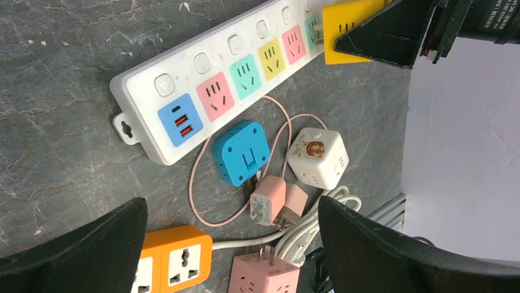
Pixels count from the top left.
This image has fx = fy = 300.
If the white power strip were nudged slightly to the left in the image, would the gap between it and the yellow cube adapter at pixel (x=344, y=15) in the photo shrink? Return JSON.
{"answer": "no"}
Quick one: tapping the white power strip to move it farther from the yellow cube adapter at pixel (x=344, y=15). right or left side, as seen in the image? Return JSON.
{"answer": "right"}
